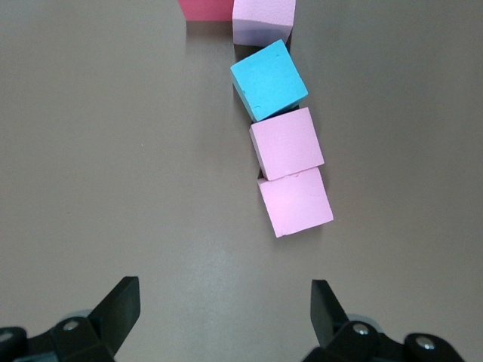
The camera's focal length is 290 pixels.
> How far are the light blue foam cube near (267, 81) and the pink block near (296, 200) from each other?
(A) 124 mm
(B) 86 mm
(A)
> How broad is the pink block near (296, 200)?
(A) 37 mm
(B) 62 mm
(B)
